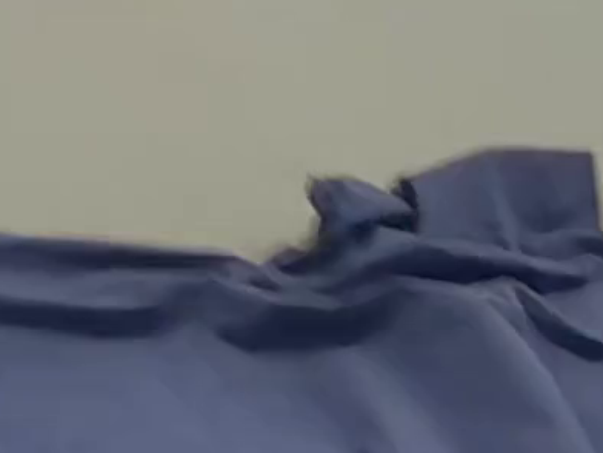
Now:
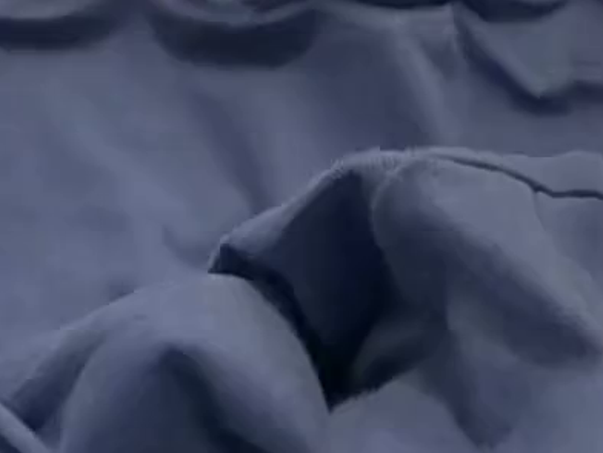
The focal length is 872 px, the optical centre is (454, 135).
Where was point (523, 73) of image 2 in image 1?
[587, 329]
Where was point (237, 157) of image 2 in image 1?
[342, 429]
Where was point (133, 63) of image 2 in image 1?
[211, 352]
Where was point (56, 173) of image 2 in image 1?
[155, 449]
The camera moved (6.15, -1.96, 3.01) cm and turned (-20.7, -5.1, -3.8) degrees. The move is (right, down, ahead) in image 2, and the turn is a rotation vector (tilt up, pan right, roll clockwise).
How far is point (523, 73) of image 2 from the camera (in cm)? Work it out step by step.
Match in image 1: (587, 329)
Lens distortion: small
With the camera's turn undone = (587, 329) rotated by (20.7, 5.1, 3.8) degrees = (663, 22)
Parallax in x = 663 - 523 = 140 px
Pixels from centre = 663 - 454 = 209 px
Depth = (focal length * move right - pixels from centre * move ahead) / parallax = (872 * 6.15 - 209 * 3.01) / 140 = (5362.8 - 629.09) / 140 = 4733.71 / 140 = 33.8 cm
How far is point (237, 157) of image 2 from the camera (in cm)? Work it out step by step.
Match in image 1: (342, 429)
Lens distortion: too large to triangulate
Depth by eye ~ 31.5 cm
